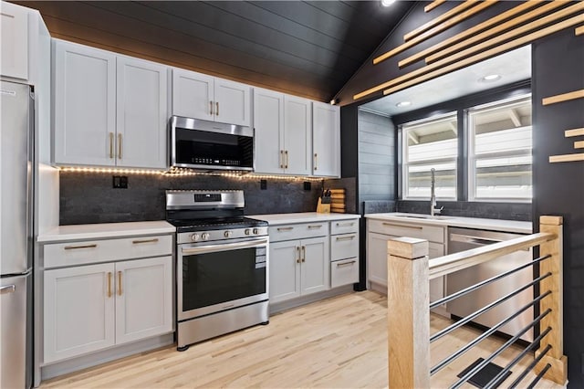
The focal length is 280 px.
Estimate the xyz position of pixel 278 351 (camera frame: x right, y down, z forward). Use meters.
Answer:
(-0.10, 1.21, 2.18)

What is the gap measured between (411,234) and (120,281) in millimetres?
2672

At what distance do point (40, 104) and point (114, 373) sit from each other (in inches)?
74.2

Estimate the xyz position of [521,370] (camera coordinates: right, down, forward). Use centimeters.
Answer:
(157, 120, 192)

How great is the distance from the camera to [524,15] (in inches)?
81.0

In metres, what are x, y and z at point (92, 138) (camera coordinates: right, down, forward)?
(-1.58, -0.45, 2.23)

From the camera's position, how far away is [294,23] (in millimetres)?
2824

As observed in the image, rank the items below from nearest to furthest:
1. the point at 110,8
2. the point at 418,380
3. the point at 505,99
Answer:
the point at 418,380 < the point at 110,8 < the point at 505,99

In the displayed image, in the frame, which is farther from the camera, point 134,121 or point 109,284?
point 134,121

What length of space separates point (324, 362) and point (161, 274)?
138 cm

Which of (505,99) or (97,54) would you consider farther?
(505,99)

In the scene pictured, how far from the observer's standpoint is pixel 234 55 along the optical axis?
2932 millimetres

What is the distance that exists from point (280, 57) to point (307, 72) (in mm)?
419

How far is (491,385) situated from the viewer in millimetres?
1386

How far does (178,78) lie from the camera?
256cm

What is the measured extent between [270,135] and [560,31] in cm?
244

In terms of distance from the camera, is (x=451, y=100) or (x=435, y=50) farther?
(x=451, y=100)

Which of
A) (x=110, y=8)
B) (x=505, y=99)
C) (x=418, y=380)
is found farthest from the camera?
(x=505, y=99)

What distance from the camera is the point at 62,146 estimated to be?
2127 millimetres

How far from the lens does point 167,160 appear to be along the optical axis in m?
2.53

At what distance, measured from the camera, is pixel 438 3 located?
266cm

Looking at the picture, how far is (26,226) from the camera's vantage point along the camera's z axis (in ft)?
5.58

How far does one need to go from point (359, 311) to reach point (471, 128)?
7.81ft
